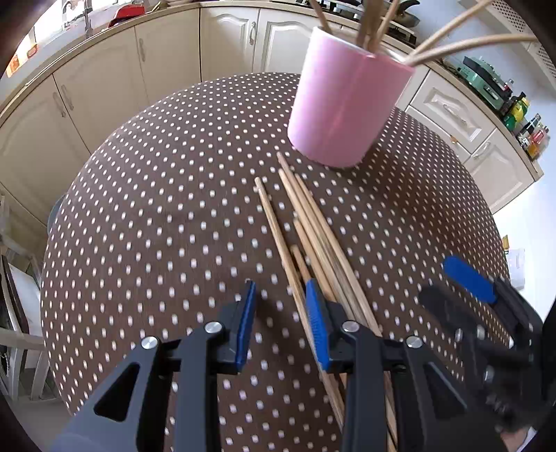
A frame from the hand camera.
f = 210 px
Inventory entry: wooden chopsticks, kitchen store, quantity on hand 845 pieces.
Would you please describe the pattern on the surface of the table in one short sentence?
The dark surface is covered with small, light, diamond-like spots in a regular arrangement.
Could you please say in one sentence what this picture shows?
Black gripper fingers are over several thin wooden sticks on a dark patterned table, with a pink container holding utensils nearby and pale cabinets in the background.
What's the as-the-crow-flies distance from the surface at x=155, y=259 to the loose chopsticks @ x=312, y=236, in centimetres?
~11 cm
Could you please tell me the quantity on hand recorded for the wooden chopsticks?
845 pieces
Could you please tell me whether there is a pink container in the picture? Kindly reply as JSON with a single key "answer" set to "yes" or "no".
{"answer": "yes"}
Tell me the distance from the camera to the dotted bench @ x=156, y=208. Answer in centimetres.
~14 cm
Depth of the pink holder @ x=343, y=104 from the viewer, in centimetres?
~12 cm
